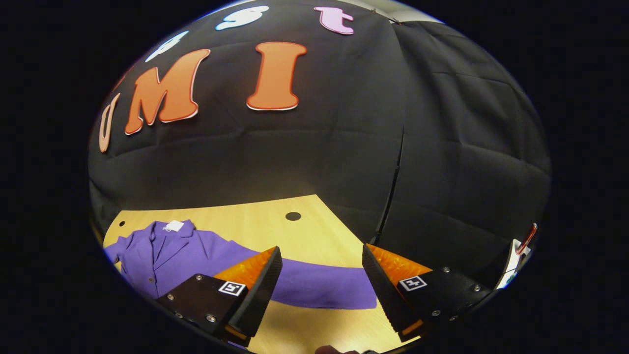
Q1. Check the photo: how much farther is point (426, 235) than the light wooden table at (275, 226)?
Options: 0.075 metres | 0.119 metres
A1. 0.119 metres

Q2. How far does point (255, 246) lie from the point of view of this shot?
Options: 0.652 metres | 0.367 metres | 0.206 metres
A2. 0.367 metres

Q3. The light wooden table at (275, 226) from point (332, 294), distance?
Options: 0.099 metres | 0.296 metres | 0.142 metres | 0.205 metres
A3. 0.296 metres

